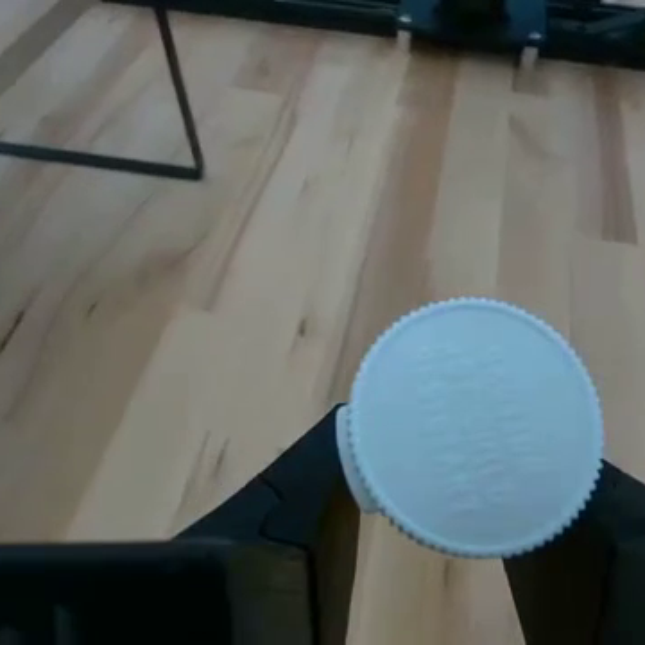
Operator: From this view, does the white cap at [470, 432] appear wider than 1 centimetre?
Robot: yes
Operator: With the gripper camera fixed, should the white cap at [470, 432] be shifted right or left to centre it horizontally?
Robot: left
